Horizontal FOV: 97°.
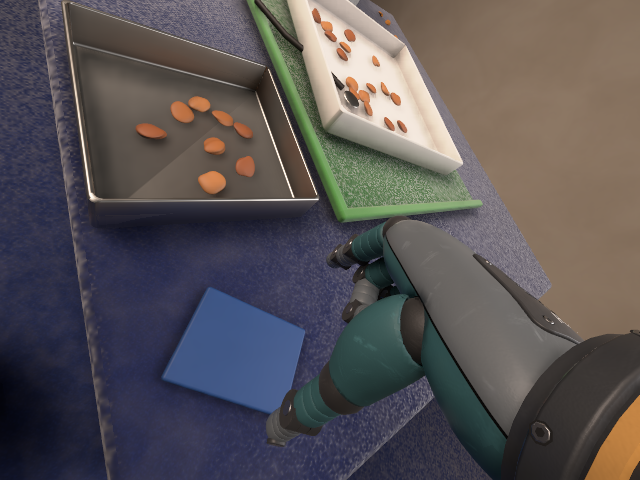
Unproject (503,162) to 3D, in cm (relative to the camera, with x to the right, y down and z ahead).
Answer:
(116.4, -49.2, 180.2)

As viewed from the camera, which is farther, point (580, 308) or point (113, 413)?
point (580, 308)

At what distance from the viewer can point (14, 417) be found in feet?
2.165

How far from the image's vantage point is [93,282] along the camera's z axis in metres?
0.246

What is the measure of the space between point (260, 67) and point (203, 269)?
323mm

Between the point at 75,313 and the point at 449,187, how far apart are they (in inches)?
41.96

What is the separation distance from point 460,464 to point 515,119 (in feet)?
6.241

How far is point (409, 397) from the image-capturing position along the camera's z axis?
382 millimetres

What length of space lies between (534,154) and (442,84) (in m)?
0.804

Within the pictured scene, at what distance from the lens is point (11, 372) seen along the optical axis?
0.686m

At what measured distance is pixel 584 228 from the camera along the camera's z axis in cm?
154.9

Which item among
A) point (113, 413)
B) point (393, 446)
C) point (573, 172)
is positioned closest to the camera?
point (113, 413)

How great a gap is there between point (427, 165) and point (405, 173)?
0.083 metres

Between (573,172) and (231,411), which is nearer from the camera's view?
(231,411)

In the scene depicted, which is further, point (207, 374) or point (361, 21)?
point (361, 21)

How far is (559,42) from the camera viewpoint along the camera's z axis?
1.538m

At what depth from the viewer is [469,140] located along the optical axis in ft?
6.359

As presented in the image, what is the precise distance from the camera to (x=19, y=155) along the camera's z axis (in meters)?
0.880

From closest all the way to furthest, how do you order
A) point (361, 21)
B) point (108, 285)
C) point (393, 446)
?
point (108, 285)
point (361, 21)
point (393, 446)

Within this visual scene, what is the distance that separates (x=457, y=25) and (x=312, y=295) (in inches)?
92.86

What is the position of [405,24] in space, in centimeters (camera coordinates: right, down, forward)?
(65.9, -166.1, 218.8)

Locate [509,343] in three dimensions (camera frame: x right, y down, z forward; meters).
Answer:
(0.046, 0.025, 0.069)

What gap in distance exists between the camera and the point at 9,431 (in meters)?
0.648
